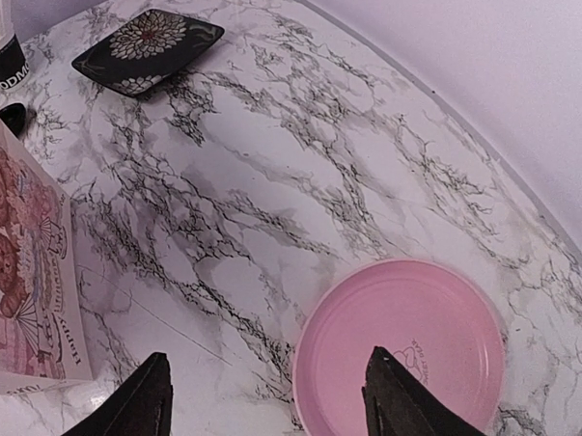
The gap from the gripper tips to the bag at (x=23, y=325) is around 19.6 centimeters.
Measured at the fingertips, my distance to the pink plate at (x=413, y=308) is 23.3 centimeters.
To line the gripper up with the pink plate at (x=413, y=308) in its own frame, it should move 13.7 centimeters to the right and 12.2 centimeters down.
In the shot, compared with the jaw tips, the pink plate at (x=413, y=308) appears higher.
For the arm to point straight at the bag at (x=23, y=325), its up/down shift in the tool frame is 7.0 centimeters down.
